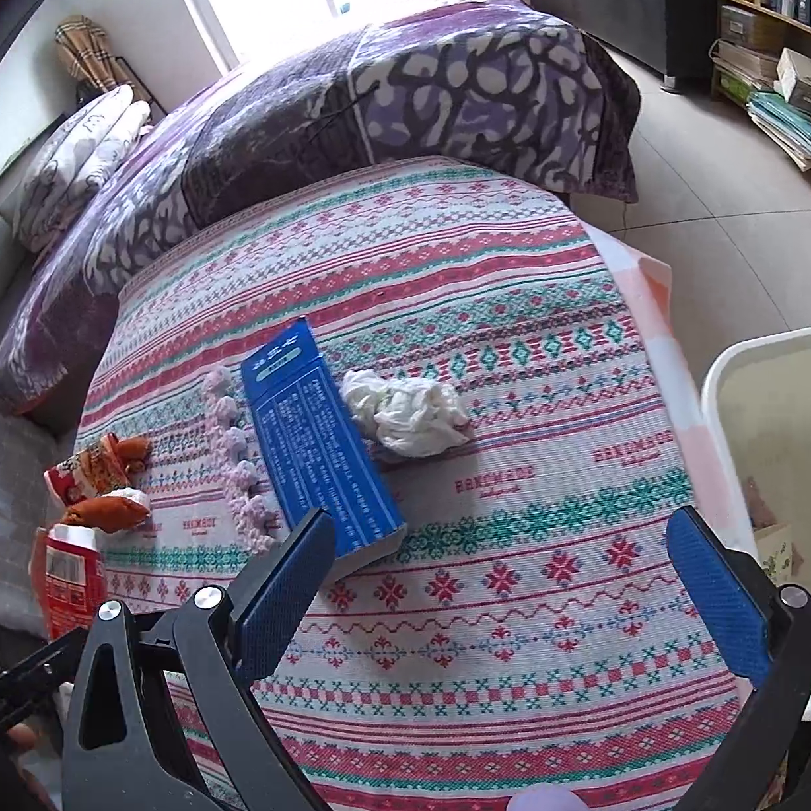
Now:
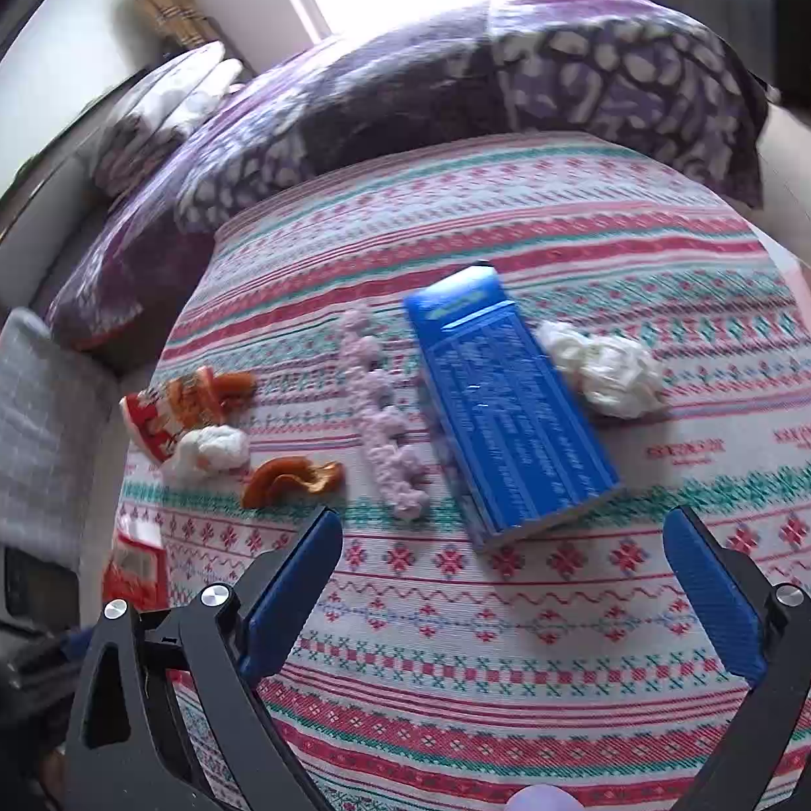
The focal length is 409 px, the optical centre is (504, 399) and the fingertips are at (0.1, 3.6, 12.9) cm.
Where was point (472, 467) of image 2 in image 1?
[286, 516]
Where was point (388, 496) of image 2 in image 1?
[244, 542]
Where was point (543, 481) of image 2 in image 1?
[340, 526]
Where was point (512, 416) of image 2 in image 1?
[315, 467]
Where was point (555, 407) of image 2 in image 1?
[348, 456]
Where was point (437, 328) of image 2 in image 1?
[262, 388]
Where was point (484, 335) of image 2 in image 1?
[296, 392]
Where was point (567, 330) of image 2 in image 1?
[363, 378]
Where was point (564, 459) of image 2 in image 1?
[355, 505]
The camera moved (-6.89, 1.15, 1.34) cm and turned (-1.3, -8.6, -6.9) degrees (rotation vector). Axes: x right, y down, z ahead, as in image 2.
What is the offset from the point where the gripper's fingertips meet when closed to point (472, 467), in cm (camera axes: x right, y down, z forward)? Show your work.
Same point in image 1: (286, 516)
Lens distortion: too large to triangulate
Depth: about 17.0 cm
Right of the camera = (x - centre x) * depth / focal length = (472 - 504) * 17.0 / 409 = -1.3 cm
Down from the camera = (y - centre y) * depth / focal length = (467 - 399) * 17.0 / 409 = 2.8 cm
From the fingertips = (right, down, depth) - fingertips = (-1.3, 2.8, 17.0) - (0.1, 3.6, 12.9) = (-1.4, -0.8, 4.1) cm
Would closing now pinch that exact spot? no
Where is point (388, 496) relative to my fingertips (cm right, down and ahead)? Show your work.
Same point in image 1: (244, 542)
Lens distortion: too large to triangulate
Depth: about 20.0 cm
Right of the camera: about -5.9 cm
Down from the camera: about 5.0 cm
From the fingertips = (right, down, depth) - fingertips = (-5.9, 5.0, 20.0) - (0.1, 3.6, 12.9) = (-6.0, 1.4, 7.1) cm
Would closing now pinch that exact spot? no
